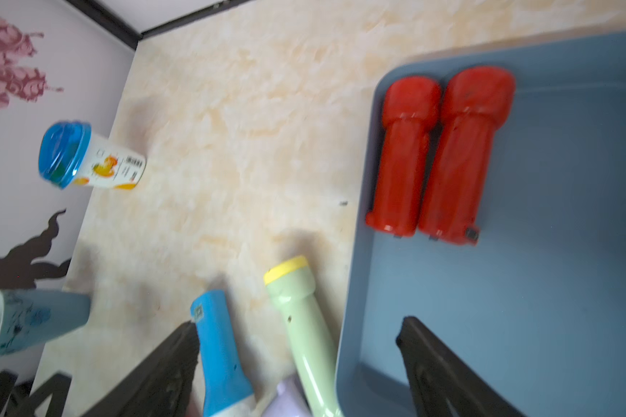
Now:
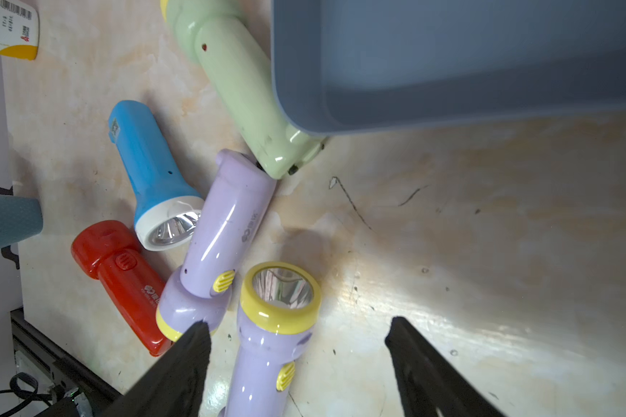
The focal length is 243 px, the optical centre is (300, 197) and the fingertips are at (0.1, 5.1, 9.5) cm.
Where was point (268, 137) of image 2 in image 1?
[324, 406]
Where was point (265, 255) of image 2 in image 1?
out of view
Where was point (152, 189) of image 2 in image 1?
[223, 389]
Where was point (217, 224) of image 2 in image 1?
out of view
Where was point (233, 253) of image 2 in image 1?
out of view
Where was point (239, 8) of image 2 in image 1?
[314, 284]
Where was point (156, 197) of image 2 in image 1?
[226, 398]
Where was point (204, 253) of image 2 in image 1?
out of view
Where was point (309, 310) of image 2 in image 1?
out of view
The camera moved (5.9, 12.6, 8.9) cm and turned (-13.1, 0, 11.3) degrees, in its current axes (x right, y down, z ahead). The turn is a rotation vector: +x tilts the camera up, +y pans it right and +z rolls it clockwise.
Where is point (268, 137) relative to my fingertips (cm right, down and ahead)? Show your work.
Same point in image 1: (324, 406)
Lens distortion: small, but non-square pixels can throw off triangulation
Depth by eye ≈ 12.6 cm
Right of the camera ≈ -1.6 cm
Down from the camera ≈ -2.9 cm
Offset = (right, down, depth) − fingertips = (-1.6, -2.9, 12.6) − (0.1, 5.1, 9.5) = (-1.7, -8.0, 3.1) cm
If I closed now, would that point be between the fingertips? no
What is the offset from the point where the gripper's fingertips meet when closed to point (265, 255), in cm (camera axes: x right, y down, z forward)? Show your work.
Same point in image 1: out of view, so can't triangulate
Depth by eye ≈ 17.3 cm
Right of the camera ≈ -2.5 cm
Down from the camera ≈ 3.8 cm
Offset = (right, down, depth) − fingertips = (-2.5, 3.8, 17.3) − (0.1, 5.1, 9.5) = (-2.6, -1.3, 7.8) cm
If I closed now, would that point be between the fingertips? no
